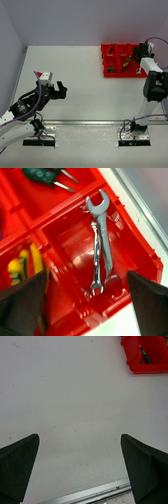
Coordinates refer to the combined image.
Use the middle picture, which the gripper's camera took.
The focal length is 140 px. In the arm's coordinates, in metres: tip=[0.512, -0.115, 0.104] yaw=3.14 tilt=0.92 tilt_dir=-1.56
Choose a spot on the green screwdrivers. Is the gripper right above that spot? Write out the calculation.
Green screwdrivers: pixel (44, 175)
Going straight down, the gripper lands at: (87, 270)
Offset right in the image: about -0.070 m
Offset up in the image: about 0.162 m
Image right, in the arm's axes = (cos(yaw), sin(yaw)) = (cos(3.14), sin(3.14)) = (-1.000, 0.002)
Image up, in the arm's axes = (-sin(yaw), cos(yaw)) = (-0.002, -1.000)
Move = offset right * image right + offset up * image up = -0.070 * (-1.000, 0.002) + 0.162 * (-0.002, -1.000) = (0.070, -0.162) m
Target = tip + move = (0.512, -0.115) + (0.070, -0.162) = (0.582, -0.277) m
Distance to move = sqrt(0.070^2 + (-0.162)^2) = 0.176 m
Lined up (within 0.02 m)? 0.176 >= 0.02, so no
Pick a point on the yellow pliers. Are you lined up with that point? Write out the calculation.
Yellow pliers: pixel (26, 262)
Going straight down, the gripper lands at: (87, 270)
Offset right in the image: about -0.089 m
Offset up in the image: about 0.014 m
Image right, in the arm's axes = (cos(yaw), sin(yaw)) = (cos(3.14), sin(3.14)) = (-1.000, 0.002)
Image up, in the arm's axes = (-sin(yaw), cos(yaw)) = (-0.002, -1.000)
Move = offset right * image right + offset up * image up = -0.089 * (-1.000, 0.002) + 0.014 * (-0.002, -1.000) = (0.089, -0.014) m
Target = tip + move = (0.512, -0.115) + (0.089, -0.014) = (0.601, -0.129) m
Distance to move = sqrt(0.089^2 + (-0.014)^2) = 0.090 m
Lined up (within 0.02 m)? 0.090 >= 0.02, so no
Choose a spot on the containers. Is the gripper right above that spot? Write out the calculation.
Containers: pixel (149, 262)
Going straight down, the gripper lands at: (87, 270)
Offset right in the image: about 0.089 m
Offset up in the image: about 0.012 m
Image right, in the arm's axes = (cos(yaw), sin(yaw)) = (cos(3.14), sin(3.14)) = (-1.000, 0.002)
Image up, in the arm's axes = (-sin(yaw), cos(yaw)) = (-0.002, -1.000)
Move = offset right * image right + offset up * image up = 0.089 * (-1.000, 0.002) + 0.012 * (-0.002, -1.000) = (-0.089, -0.012) m
Target = tip + move = (0.512, -0.115) + (-0.089, -0.012) = (0.423, -0.127) m
Distance to move = sqrt((-0.089)^2 + (-0.012)^2) = 0.090 m
Lined up (within 0.02 m)? 0.090 >= 0.02, so no
